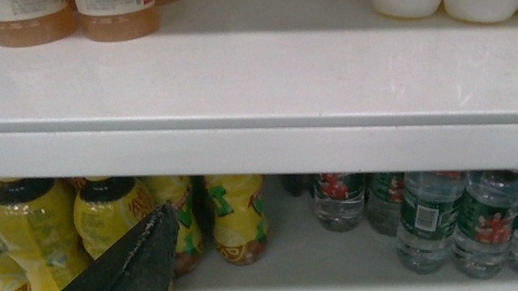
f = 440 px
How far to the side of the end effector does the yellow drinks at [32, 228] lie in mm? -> left by 256 mm
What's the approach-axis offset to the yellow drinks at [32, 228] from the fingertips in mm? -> about 212 mm
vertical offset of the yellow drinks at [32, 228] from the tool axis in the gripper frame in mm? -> down by 203 mm
